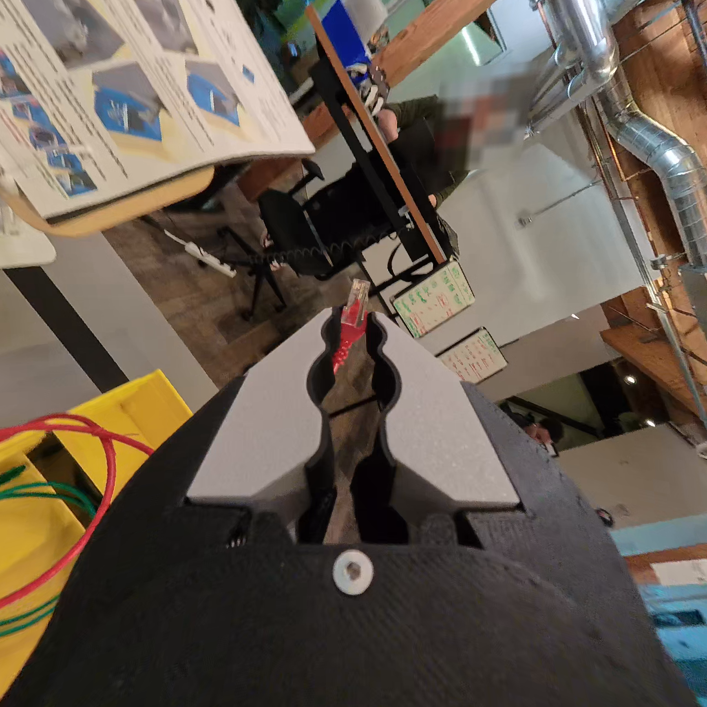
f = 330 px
The point at (326, 119) vs the point at (236, 494): is the first one farther from the camera? Write 1 for yes and 0 for no.

1

Along the viewing direction, how far away is the point at (194, 228)?

About 6.5 feet from the camera.

The point at (683, 111) or the point at (215, 214): which one is farther away from the camera?

That's the point at (683, 111).

Ranking the point at (262, 166) and the point at (464, 361) by distance from the camera, which comes out farther?

I think the point at (262, 166).

Checking: how far is the point at (262, 166) from the point at (215, 214)?

Approximately 2.1 feet.

